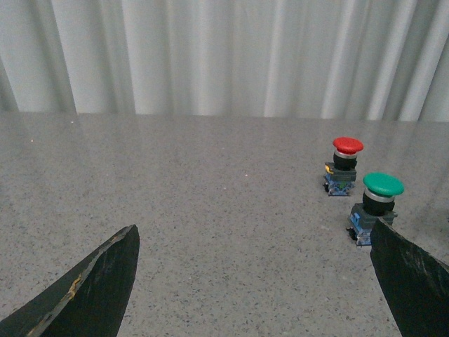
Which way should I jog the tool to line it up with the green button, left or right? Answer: right
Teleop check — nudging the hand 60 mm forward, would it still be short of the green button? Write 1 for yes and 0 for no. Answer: 1
